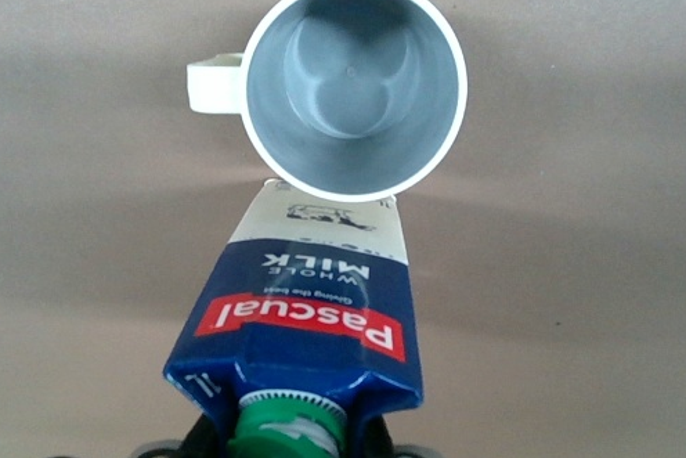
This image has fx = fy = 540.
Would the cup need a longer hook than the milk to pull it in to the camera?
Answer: yes
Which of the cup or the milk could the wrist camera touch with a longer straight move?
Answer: the cup
